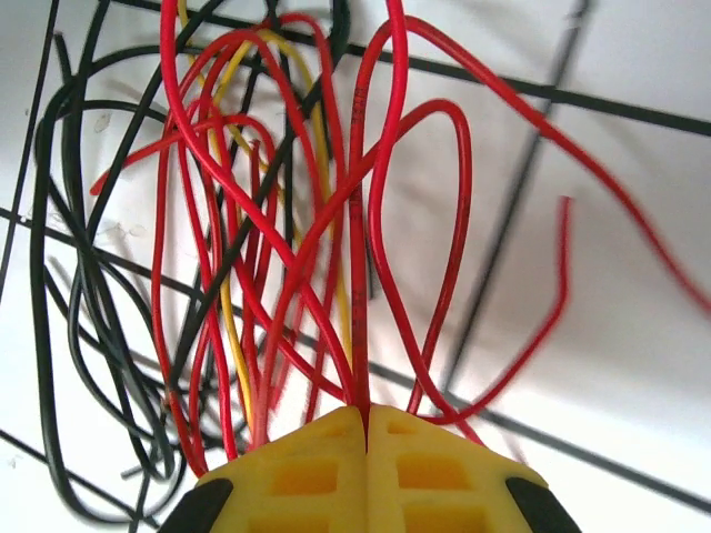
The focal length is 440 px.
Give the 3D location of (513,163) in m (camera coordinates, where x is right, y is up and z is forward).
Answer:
(0.048, 0.033, 0.134)

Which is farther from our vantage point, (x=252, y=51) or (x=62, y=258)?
(x=62, y=258)

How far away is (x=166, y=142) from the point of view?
0.535 ft

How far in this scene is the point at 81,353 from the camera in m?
0.186

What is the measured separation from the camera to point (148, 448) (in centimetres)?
17.9

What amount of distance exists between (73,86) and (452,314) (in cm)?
17.0

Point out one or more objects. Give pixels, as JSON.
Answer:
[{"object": "red strand", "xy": [357, 311]}]

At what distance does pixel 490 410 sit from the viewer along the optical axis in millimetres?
140

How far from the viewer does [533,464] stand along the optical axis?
137 mm

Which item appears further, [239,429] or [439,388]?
[239,429]

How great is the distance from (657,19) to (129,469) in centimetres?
24.4

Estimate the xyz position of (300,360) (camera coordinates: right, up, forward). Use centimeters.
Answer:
(-1.8, -3.0, 14.5)

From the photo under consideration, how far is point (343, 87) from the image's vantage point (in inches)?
5.81

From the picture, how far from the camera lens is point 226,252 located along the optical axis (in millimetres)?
145

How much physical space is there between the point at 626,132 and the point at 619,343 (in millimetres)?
61

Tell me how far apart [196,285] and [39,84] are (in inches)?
4.48

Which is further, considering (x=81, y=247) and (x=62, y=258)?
(x=62, y=258)

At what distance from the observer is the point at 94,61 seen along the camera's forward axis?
17.6 cm
